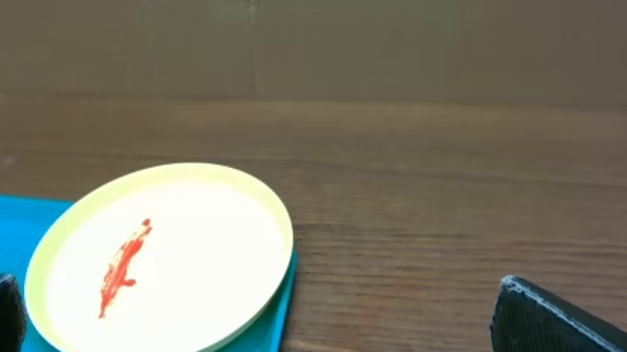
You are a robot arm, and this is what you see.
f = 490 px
> What's the fingertip-to-target distance if the target is the yellow-green plate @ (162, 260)? Tell me briefly.
About 29.3 cm from the yellow-green plate.
